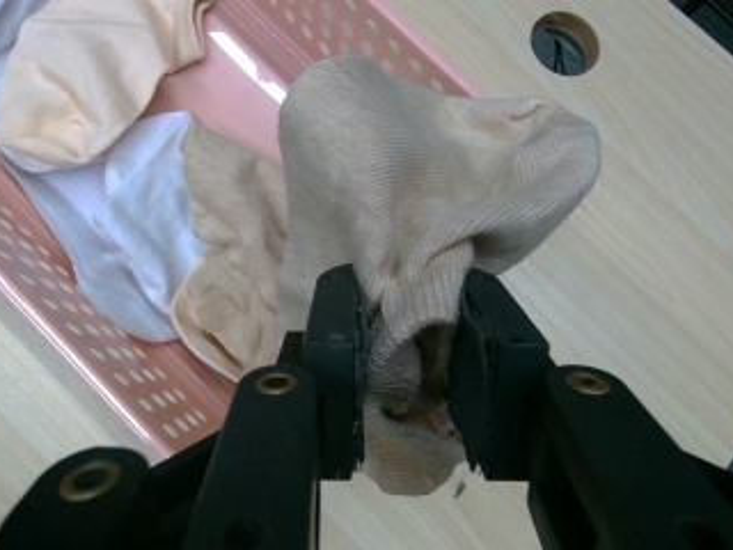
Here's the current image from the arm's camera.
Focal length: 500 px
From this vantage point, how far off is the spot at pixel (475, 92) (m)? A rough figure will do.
0.23
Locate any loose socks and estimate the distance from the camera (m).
(83, 69), 0.26 m
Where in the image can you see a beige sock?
(415, 195)
